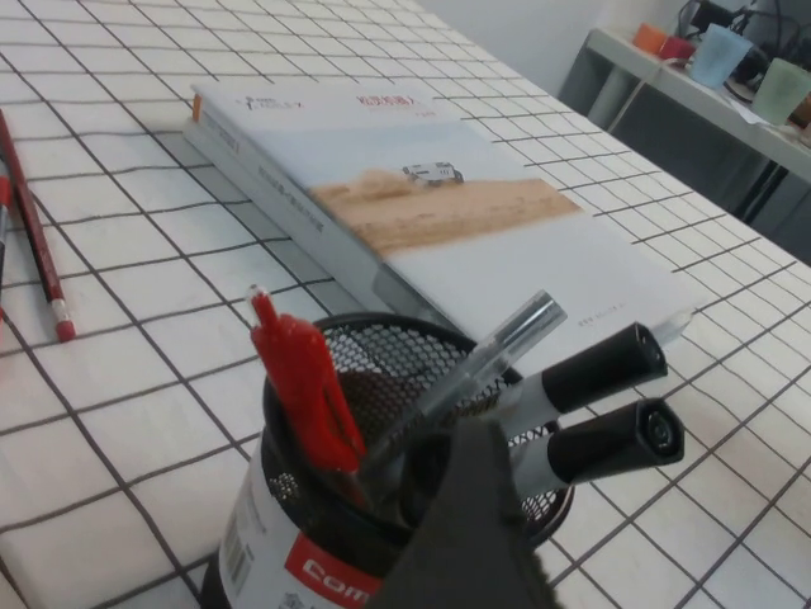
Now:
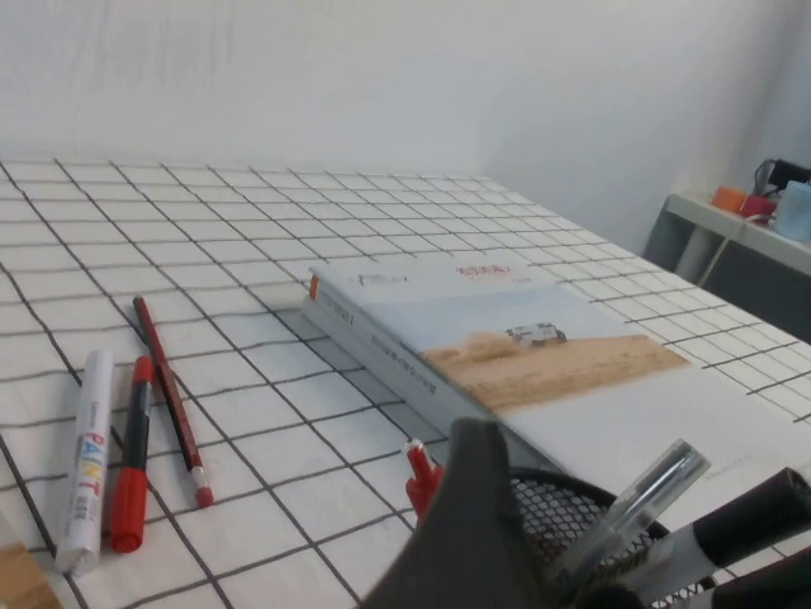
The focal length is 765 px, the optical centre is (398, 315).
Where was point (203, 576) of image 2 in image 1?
[62, 410]
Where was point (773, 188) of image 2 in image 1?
[695, 30]
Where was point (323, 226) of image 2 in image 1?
[215, 38]
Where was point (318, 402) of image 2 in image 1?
[197, 236]
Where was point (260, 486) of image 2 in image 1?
[128, 321]
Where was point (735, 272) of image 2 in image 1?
[646, 117]
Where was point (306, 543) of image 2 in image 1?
[175, 379]
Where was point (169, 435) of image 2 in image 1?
[27, 264]
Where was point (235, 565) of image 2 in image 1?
[97, 400]
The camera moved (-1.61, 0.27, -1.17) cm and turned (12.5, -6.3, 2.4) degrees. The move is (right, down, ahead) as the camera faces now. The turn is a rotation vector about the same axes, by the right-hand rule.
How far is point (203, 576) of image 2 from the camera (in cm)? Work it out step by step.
Match in image 1: (62, 410)
Lens distortion: small
Without the rotation = (62, 410) rotated by (-12.5, 6.3, -2.4) degrees = (151, 592)
Shift in x = 151 − 203 = -52 px
Pixels from centre = 151 − 398 = -247 px
Depth = (focal length × move right − pixels from centre × move ahead) / shift = (765 × (-1.61) − (-247) × (-1.17)) / (-52) = (-1231.65 − 288.99) / (-52) = -1520.64 / (-52) = 29.2 cm
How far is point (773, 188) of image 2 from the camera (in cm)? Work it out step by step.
Match in image 1: (695, 30)
Lens distortion: small
Without the rotation = (695, 30) rotated by (-12.5, 6.3, -2.4) degrees = (767, 186)
Shift in x = 767 − 773 = -6 px, too small to triangulate
Depth by eye ≈ 155.5 cm
